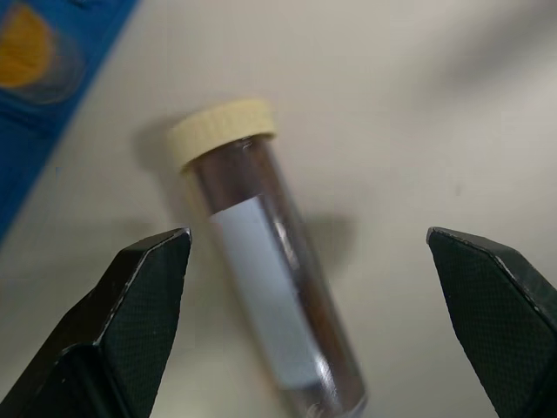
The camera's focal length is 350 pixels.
**Question:** The dark tube at (265, 271) closer than 70 millimeters to the lens? Return a boolean.
**Answer:** False

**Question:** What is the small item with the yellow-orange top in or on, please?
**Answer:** A blue object

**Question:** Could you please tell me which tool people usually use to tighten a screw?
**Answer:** A screwdriver

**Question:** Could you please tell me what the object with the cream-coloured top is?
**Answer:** A capped tube

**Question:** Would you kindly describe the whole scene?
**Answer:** A brownish tube with a cream cap and a pale label lies on a whitish surface between two black gripper fingers. Part of a blue object with a yellow-orange capped item shows in the top left corner. The picture is somewhat blurry.

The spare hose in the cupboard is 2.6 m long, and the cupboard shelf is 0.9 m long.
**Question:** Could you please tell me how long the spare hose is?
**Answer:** 2.6 m

